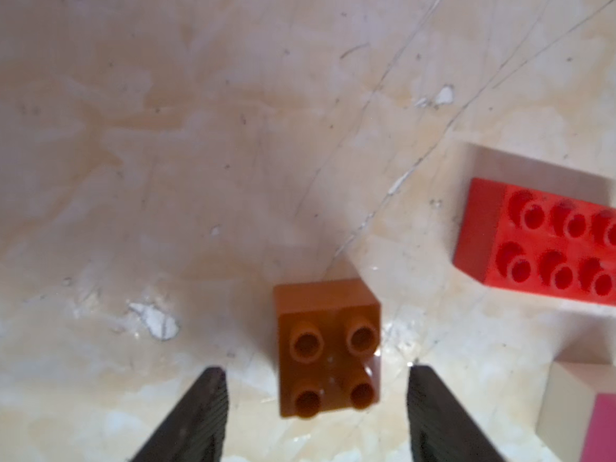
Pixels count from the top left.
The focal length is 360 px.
<question>Vertical offset of the long red plastic brick seen at (547,244) w.r.t. gripper axis, gripper frame.</question>
<answer>1.9 centimeters up</answer>
<question>Which way should the end effector shift to line up with the long red plastic brick seen at (547,244), left or right?
[1] right
[2] left</question>
<answer>1</answer>
<question>How far forward is the long red plastic brick seen at (547,244), measured from the fingertips along where the gripper points?
[1] 6.5 centimeters
[2] 3.3 centimeters
[3] 1.7 centimeters
[4] 12.6 centimeters</question>
<answer>2</answer>
